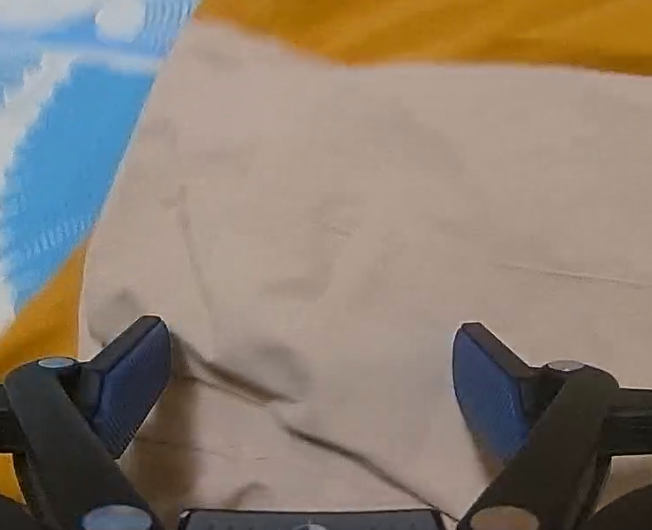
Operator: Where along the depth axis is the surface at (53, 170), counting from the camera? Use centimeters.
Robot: 28.2 centimeters.
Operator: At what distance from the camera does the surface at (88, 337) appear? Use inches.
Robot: 6.8 inches.
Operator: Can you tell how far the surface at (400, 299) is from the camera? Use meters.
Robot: 0.163 meters.
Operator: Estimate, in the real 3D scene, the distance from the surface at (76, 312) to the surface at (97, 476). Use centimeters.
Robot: 11.9 centimeters.
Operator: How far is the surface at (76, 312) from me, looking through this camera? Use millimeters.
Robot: 178 millimeters.
